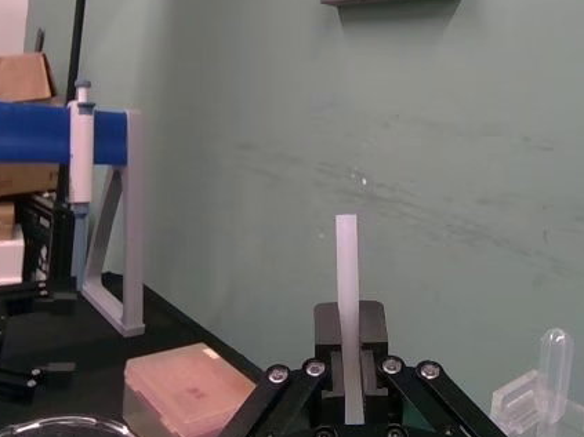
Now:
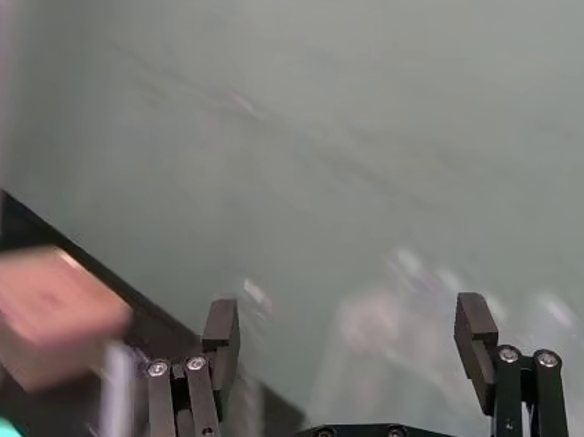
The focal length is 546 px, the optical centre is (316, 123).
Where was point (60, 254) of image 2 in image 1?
[203, 349]
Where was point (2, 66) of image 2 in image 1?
[138, 172]
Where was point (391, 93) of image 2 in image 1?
[510, 151]
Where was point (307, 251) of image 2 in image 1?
[445, 328]
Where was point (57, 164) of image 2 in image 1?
[193, 258]
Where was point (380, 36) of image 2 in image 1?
[489, 95]
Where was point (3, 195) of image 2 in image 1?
[147, 292]
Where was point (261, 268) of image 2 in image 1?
[399, 349]
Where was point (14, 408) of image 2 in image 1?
out of view
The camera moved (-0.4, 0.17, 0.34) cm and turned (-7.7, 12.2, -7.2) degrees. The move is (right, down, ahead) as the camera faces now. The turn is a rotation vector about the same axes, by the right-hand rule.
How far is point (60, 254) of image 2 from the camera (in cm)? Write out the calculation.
Same point in image 1: (203, 349)
Lens distortion: small
Without the rotation = (203, 349) rotated by (7.7, -12.2, 7.2) degrees = (58, 257)
Disparity in y = 257 - 254 = 3 px, too small to triangulate
Estimated depth ≈ 52.0 cm
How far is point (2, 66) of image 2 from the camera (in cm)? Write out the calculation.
Same point in image 1: (138, 172)
Lens distortion: small
Without the rotation = (138, 172) rotated by (7.7, -12.2, 7.2) degrees = (-3, 67)
Disparity in x = -3 - 2 = -5 px, too small to triangulate
Estimated depth ≈ 63.0 cm
